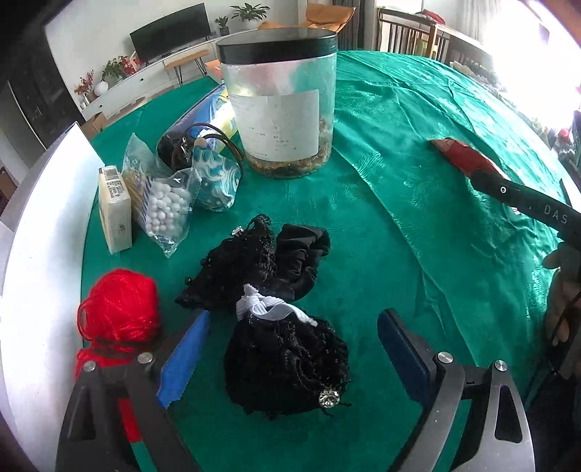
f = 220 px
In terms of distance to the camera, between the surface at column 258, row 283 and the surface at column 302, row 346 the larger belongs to the surface at column 258, row 283.
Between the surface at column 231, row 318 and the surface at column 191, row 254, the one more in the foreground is the surface at column 231, row 318.
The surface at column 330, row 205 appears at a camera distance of 17.8 cm.
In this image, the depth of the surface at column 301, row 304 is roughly 14.6 cm.
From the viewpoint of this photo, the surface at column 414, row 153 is 20.4 cm away.
